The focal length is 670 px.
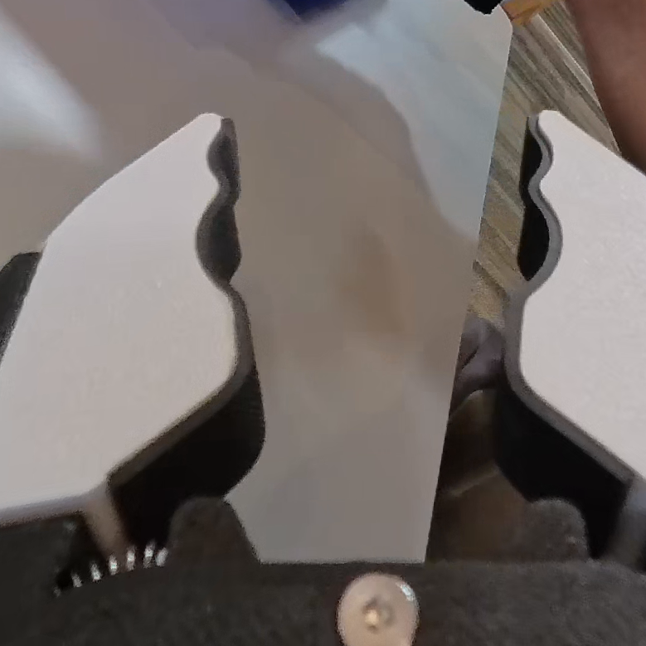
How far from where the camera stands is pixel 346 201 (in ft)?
0.923

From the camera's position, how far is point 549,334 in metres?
0.078

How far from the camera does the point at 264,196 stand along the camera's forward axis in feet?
0.808

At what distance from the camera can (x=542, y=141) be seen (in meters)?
0.108

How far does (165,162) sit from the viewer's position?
4.26 inches

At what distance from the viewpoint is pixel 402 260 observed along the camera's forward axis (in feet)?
0.961

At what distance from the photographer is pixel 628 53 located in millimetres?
327

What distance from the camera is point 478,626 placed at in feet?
0.182
